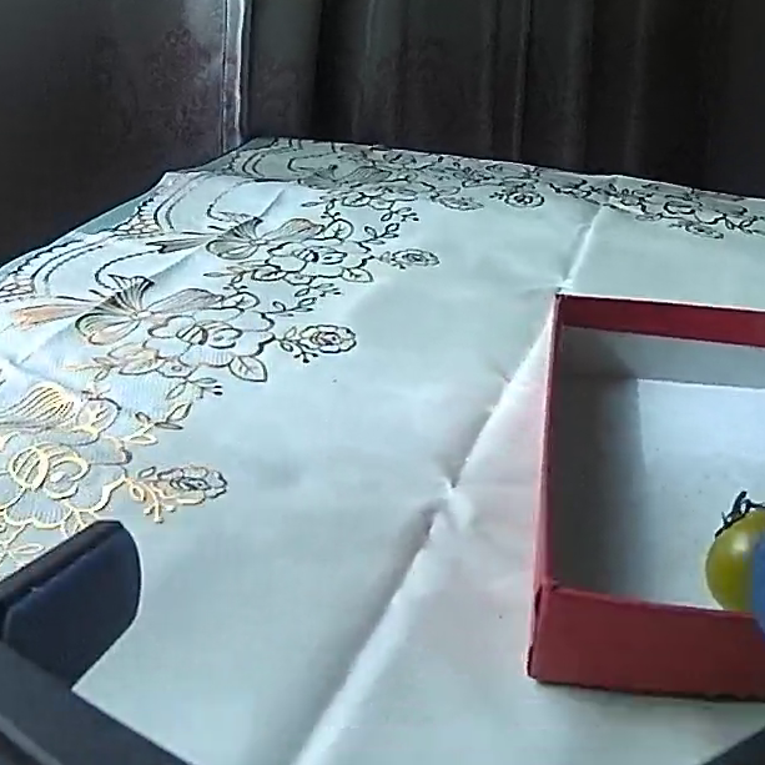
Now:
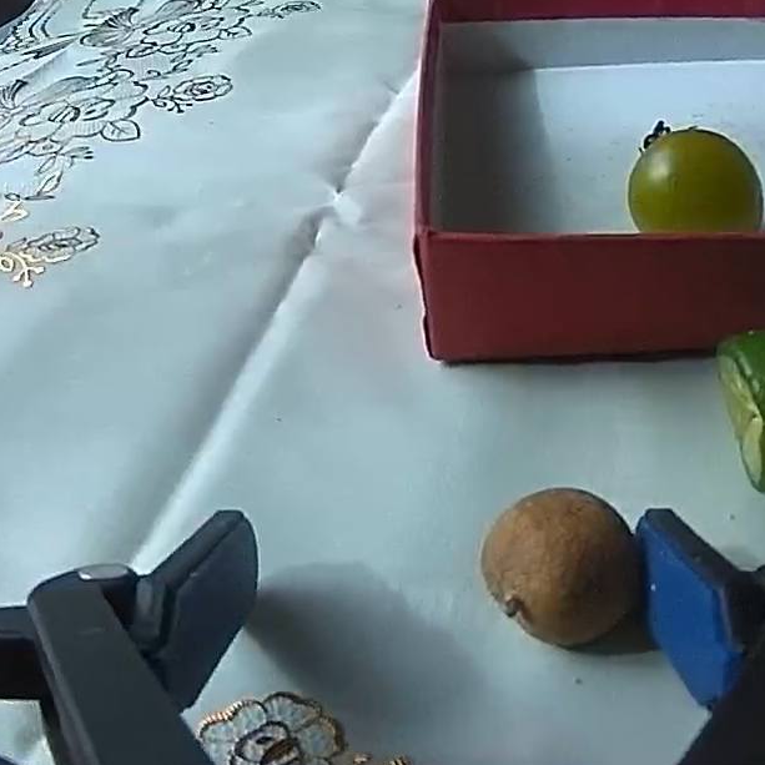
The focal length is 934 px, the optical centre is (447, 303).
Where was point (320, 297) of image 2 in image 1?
[430, 597]
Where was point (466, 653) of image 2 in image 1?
out of view
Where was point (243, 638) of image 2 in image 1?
out of view
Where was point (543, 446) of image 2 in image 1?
out of view
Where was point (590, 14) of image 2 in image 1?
[695, 336]
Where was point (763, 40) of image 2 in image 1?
out of view
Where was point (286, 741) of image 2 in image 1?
out of view
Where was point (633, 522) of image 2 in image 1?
out of view
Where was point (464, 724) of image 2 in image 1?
out of view
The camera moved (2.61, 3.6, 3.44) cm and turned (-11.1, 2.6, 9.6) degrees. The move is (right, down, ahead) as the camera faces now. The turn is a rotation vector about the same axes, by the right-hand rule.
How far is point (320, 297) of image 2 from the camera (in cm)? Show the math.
In image 1: (430, 597)
Lens distortion: too large to triangulate
Estimated depth ≈ 24.2 cm
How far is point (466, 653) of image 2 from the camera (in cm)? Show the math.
In image 1: out of view, so can't triangulate
Estimated depth ≈ 14.8 cm
